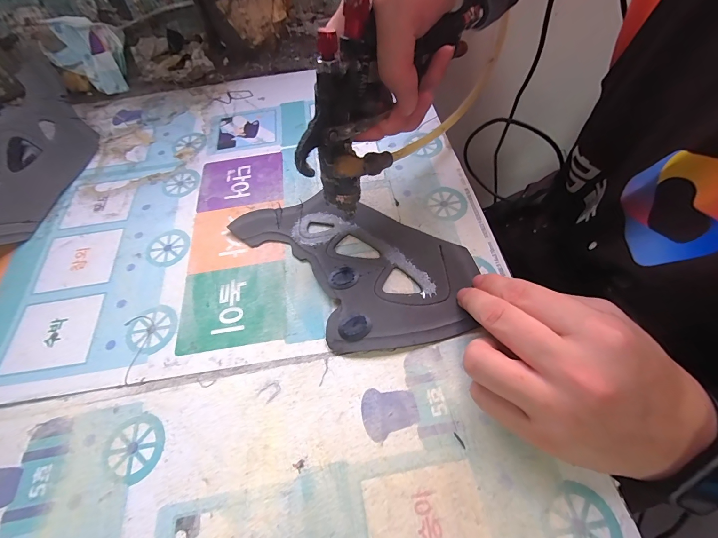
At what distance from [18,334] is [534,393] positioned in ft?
1.255

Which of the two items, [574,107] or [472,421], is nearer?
[472,421]

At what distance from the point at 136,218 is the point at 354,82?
0.257 metres

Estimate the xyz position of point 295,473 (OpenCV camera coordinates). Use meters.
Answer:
(-0.039, 0.126, 0.200)

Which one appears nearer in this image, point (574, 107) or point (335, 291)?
point (335, 291)

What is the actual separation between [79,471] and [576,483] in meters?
0.306

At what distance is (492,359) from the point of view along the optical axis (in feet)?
0.570

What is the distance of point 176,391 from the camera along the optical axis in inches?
9.09

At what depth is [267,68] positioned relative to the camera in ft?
1.434

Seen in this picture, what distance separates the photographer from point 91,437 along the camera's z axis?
220 mm

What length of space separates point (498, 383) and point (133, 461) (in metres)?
0.231

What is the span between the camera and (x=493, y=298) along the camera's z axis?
0.198 m

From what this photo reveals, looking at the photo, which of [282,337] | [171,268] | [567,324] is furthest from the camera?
[171,268]

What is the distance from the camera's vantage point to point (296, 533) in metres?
0.185

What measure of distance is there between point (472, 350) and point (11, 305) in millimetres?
378

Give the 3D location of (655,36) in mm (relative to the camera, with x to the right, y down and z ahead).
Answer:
(184, -145, 202)

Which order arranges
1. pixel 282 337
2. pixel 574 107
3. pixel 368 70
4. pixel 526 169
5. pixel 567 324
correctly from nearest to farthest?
pixel 567 324
pixel 368 70
pixel 282 337
pixel 574 107
pixel 526 169

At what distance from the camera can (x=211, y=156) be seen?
1.191 feet

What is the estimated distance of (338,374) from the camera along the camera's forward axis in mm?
229

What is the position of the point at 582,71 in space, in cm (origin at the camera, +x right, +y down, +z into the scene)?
(44.1, -38.9, 64.1)

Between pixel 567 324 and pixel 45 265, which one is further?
pixel 45 265

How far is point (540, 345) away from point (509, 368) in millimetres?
20

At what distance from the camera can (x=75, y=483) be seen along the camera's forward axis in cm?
20.6
